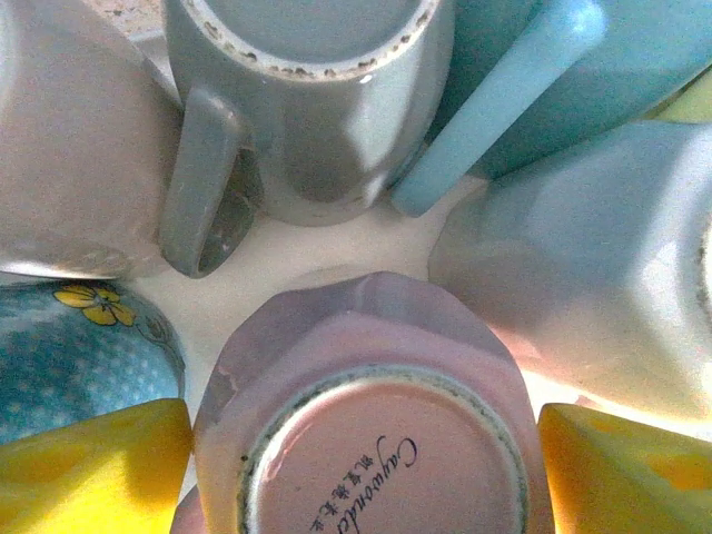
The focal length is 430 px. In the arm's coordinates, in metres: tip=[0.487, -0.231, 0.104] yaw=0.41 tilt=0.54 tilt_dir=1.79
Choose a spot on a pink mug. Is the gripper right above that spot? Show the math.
Pink mug: pixel (384, 456)
Going straight down, the gripper lands at: (361, 425)
Gap right in the picture: about 0.001 m
Gap up in the picture: about 0.001 m
Picture right, in the arm's axes = (cos(yaw), sin(yaw)) = (cos(0.41), sin(0.41)) = (0.917, 0.399)
Picture up, in the arm's axes = (-sin(yaw), cos(yaw)) = (-0.399, 0.917)
Move = gap right * picture right + gap up * picture up = 0.001 * (0.917, 0.399) + 0.001 * (-0.399, 0.917) = (0.001, 0.001) m
Target = tip + move = (0.487, -0.231) + (0.001, 0.001) = (0.488, -0.230) m
Length of the move = sqrt(0.001^2 + 0.001^2) = 0.001 m
Lined up (within 0.02 m)? 0.001 < 0.02, so yes
